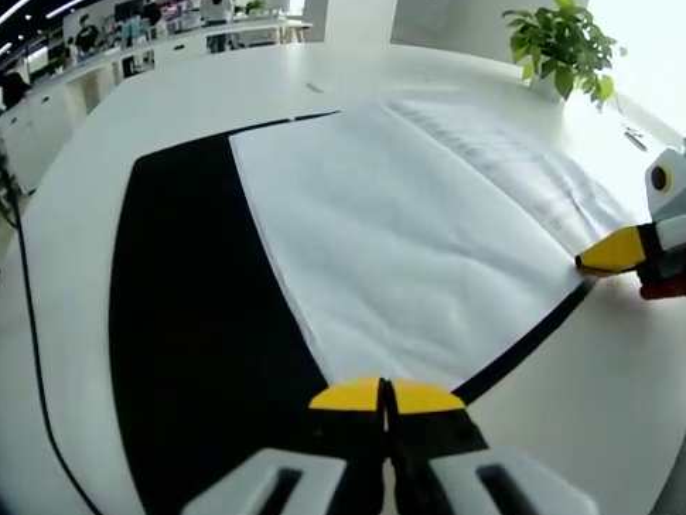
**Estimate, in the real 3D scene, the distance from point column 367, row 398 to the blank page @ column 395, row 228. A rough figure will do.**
12 cm.

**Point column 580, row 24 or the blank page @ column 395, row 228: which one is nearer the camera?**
The blank page @ column 395, row 228.

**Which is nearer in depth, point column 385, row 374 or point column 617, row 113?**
Point column 385, row 374.

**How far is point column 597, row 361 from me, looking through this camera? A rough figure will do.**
13 cm.

